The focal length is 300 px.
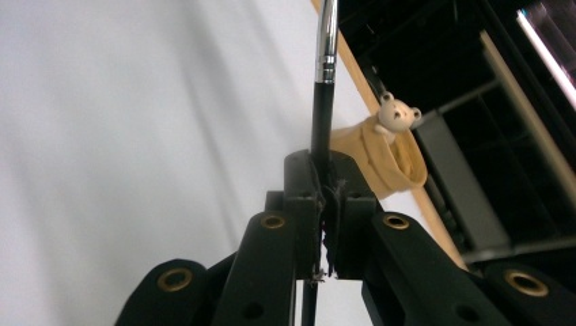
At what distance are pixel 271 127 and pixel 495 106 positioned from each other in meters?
1.545

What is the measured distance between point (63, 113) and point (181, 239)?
0.325 feet

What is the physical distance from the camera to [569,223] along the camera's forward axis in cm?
130.6

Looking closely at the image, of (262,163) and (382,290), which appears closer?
(382,290)

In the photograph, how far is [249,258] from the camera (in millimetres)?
60

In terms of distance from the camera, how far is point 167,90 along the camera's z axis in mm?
218

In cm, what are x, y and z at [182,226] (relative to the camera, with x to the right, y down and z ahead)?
(-6.6, 3.9, 18.6)

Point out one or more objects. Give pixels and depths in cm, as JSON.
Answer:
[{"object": "cup", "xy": [381, 163], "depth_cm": 24.9}, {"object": "thin black pen", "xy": [325, 61], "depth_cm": 9.0}]

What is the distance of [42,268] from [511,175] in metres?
1.817

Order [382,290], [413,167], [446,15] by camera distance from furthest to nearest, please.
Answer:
[446,15] > [413,167] > [382,290]

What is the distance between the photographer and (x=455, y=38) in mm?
1852

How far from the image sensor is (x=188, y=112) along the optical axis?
22.3 centimetres

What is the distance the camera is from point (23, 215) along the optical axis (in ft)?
0.455

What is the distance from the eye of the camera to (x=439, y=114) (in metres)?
1.558

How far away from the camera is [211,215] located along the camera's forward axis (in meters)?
0.201

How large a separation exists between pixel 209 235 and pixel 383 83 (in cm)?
229.1

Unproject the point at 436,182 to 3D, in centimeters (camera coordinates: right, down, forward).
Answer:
(98.8, 12.5, 193.8)

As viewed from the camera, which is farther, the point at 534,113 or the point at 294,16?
the point at 534,113
